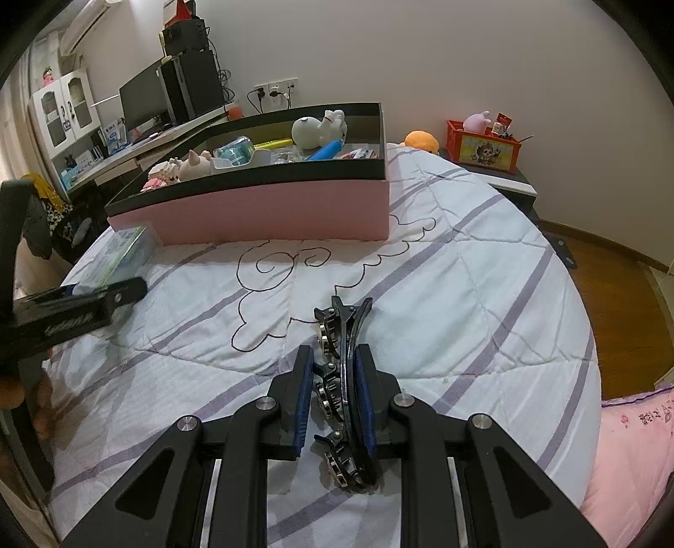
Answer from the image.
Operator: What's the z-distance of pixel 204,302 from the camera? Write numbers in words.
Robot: six inches
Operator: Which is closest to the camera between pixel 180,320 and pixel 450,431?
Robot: pixel 450,431
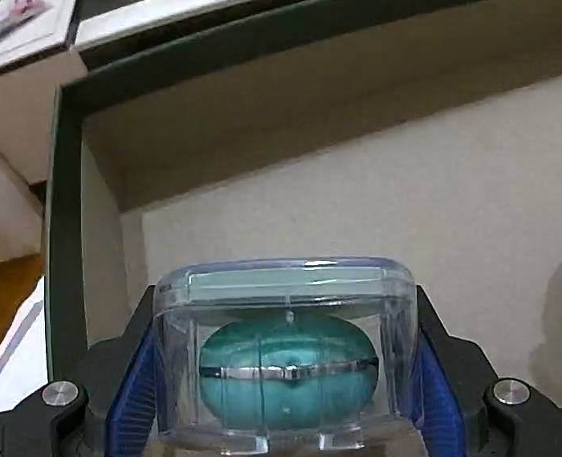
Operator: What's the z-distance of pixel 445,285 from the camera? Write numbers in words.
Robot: six inches
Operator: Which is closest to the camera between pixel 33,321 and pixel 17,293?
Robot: pixel 33,321
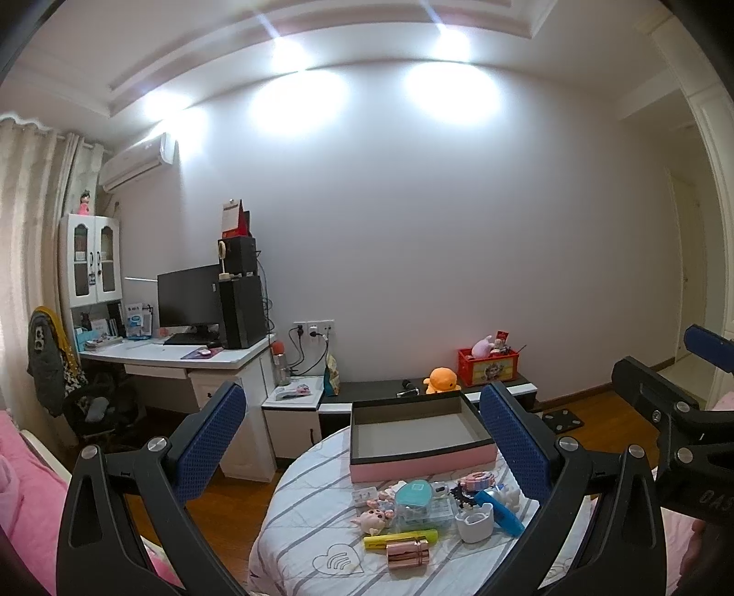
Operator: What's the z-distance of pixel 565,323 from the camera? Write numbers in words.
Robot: sixty-two inches
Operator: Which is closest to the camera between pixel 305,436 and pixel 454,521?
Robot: pixel 454,521
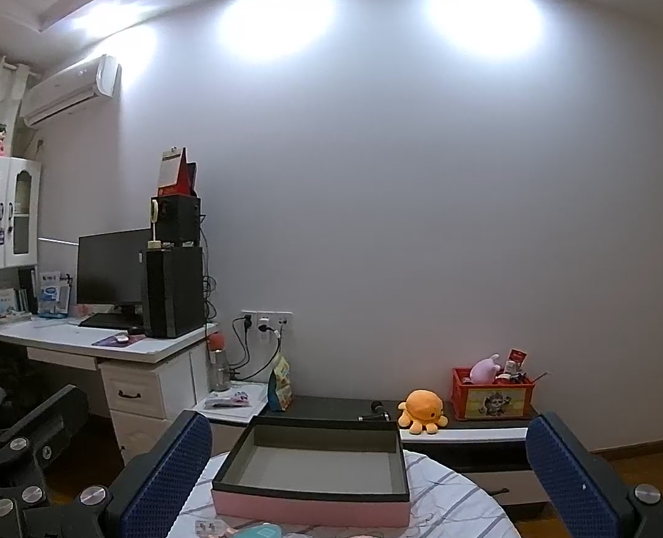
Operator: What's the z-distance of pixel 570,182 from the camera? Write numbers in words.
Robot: fifty-seven inches
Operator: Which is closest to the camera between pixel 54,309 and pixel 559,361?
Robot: pixel 559,361
